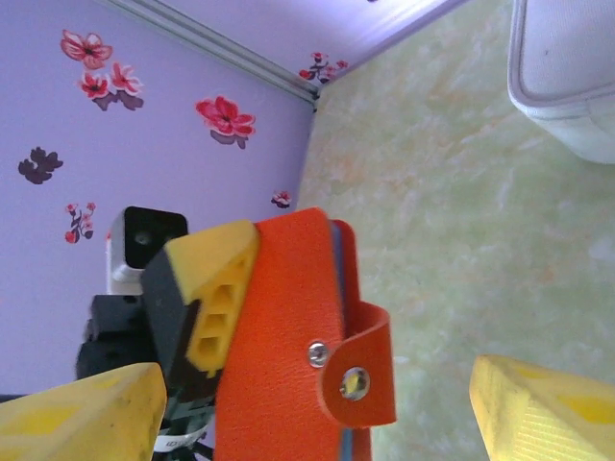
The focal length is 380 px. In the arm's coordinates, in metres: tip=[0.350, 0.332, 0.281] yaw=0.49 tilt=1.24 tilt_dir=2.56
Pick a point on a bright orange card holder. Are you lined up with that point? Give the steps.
Bright orange card holder: pixel (282, 410)
Going straight down, the gripper lands: right of the picture
Offset right in the picture ≈ -0.049 m
Offset up in the picture ≈ -0.002 m
Picture right, in the arm's axes = (cos(yaw), sin(yaw)) = (cos(0.49), sin(0.49)) = (0.882, 0.471)
Picture up, in the arm's axes = (-sin(yaw), cos(yaw)) = (-0.471, 0.882)
Move = offset right * picture right + offset up * picture up = -0.049 * (0.882, 0.471) + (-0.002) * (-0.471, 0.882) = (-0.042, -0.025) m
Target = tip + move = (0.350, 0.332) + (-0.042, -0.025) = (0.308, 0.307) m
Distance to move = sqrt((-0.042)^2 + (-0.025)^2) = 0.049 m
Lined up (within 0.02 m)? 0.049 >= 0.02, so no
